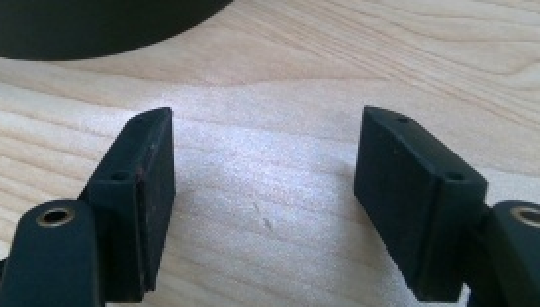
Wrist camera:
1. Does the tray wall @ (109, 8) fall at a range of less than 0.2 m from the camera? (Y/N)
Y.
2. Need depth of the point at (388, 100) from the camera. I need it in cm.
Around 12.5 cm.
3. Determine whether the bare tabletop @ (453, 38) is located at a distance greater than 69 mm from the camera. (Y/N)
Y.
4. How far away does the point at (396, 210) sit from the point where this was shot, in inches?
Around 3.2 in.
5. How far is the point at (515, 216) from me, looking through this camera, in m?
Around 0.067 m.
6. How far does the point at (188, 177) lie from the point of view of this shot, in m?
Around 0.111 m.
